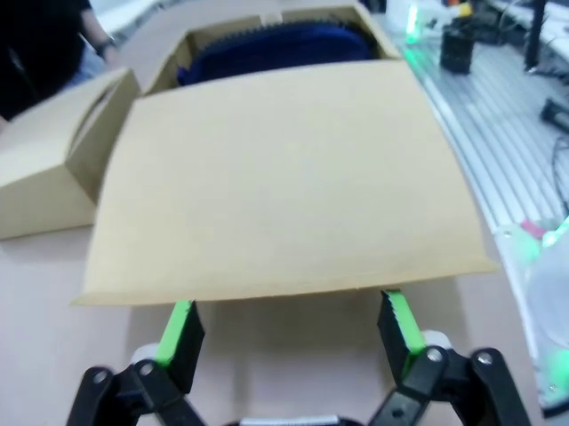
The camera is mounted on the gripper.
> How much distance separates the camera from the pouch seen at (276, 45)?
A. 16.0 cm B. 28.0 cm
B.
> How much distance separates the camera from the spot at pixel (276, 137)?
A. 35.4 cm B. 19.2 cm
B.
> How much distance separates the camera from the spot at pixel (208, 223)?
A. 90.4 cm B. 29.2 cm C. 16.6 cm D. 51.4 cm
C.
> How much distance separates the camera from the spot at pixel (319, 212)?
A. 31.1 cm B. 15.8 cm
B.
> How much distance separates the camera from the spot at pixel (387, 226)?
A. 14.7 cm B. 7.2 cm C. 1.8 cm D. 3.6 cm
A.
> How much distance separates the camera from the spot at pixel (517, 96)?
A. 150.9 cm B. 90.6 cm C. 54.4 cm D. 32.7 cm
C.
